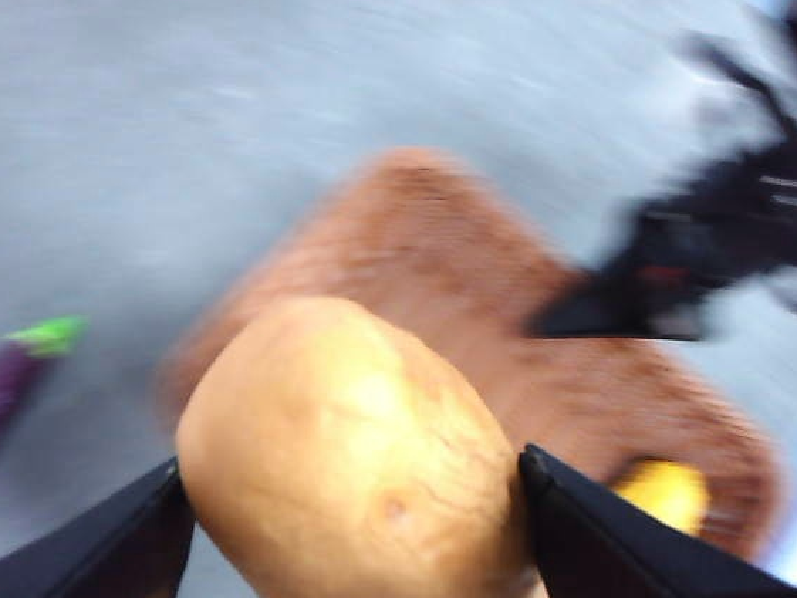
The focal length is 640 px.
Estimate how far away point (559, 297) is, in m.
0.37
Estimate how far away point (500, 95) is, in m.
0.58
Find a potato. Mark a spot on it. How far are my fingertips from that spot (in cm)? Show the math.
Where the fingertips would meet: pixel (360, 467), depth ≈ 13.3 cm
Potato: pixel (347, 468), depth ≈ 9.6 cm
Ahead = object depth − fingertip depth = 9.6 − 13.3 = -3.7 cm
Right of the fingertips ≈ -0.2 cm
Down from the fingertips ≈ -0.7 cm
Total distance = √(ahead² + right² + down²) = √((-3.7)² + (-0.2)² + (-0.7)²) = 3.8 cm
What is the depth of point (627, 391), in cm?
40.0
